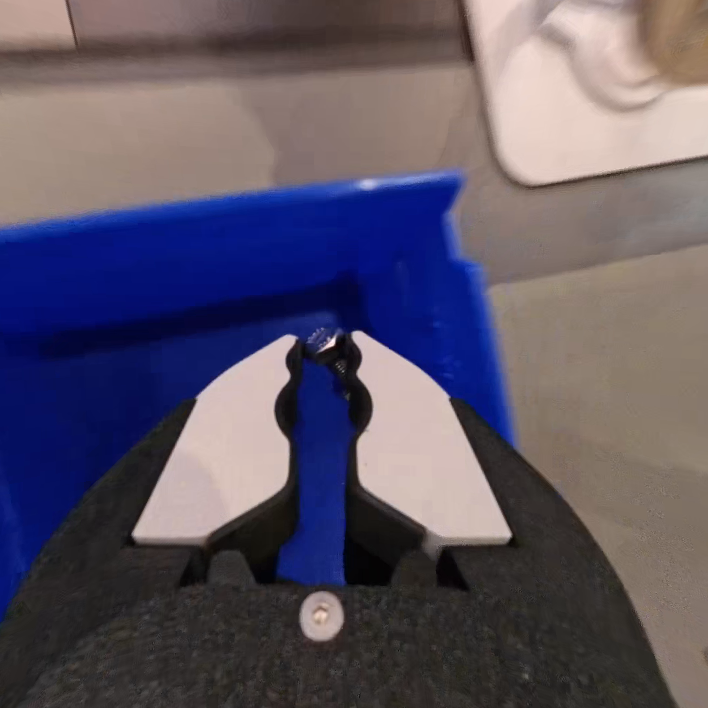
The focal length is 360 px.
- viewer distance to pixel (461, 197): 0.25 metres.
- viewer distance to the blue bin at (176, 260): 0.14 metres.
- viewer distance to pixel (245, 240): 0.14 metres.
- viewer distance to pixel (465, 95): 0.25 metres.
